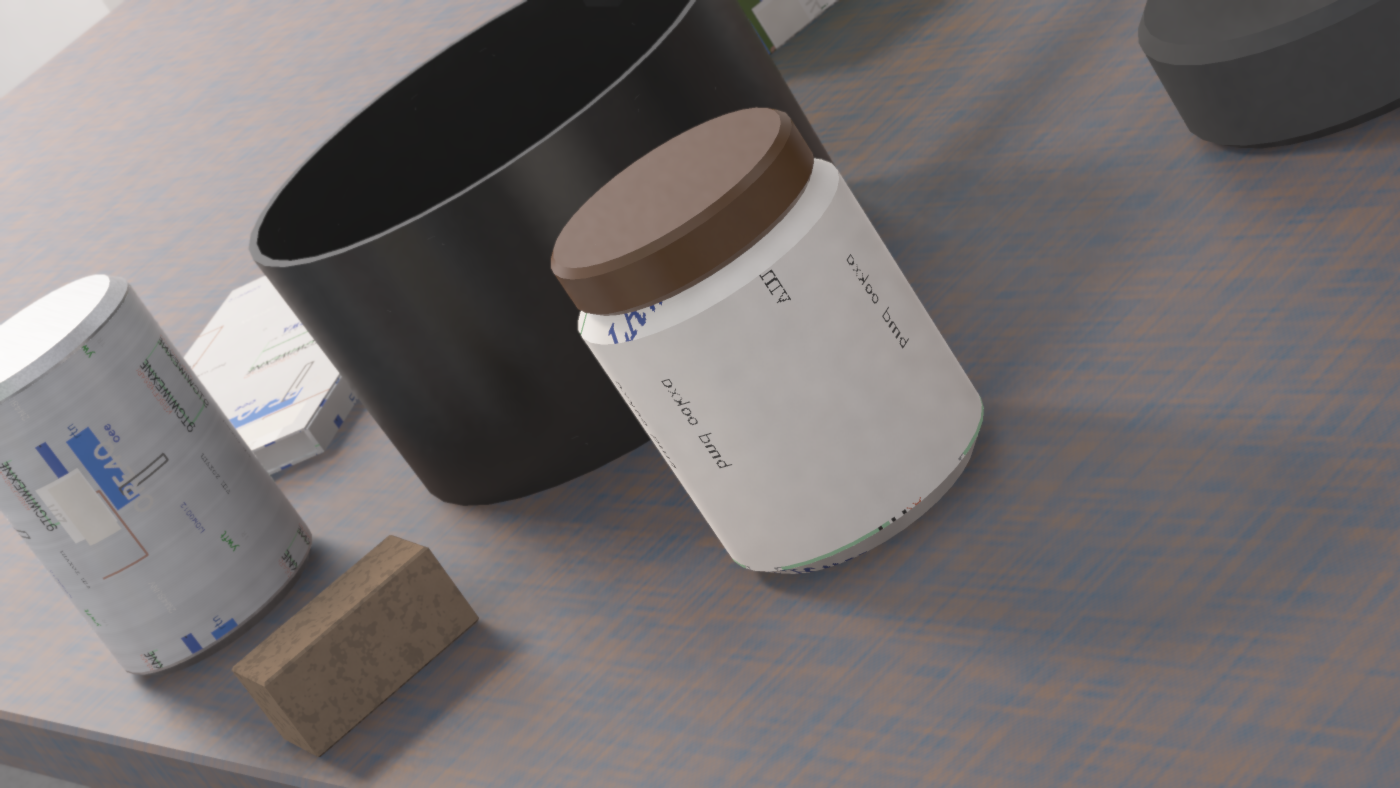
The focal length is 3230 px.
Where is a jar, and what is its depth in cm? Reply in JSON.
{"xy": [768, 343], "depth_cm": 78.6}
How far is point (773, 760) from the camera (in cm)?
75.1
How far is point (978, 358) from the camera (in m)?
0.876
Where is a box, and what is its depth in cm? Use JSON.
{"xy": [355, 644], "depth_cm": 89.9}
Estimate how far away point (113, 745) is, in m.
1.002
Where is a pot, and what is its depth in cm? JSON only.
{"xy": [477, 263], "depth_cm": 93.3}
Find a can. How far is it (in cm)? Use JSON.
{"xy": [137, 482], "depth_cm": 98.7}
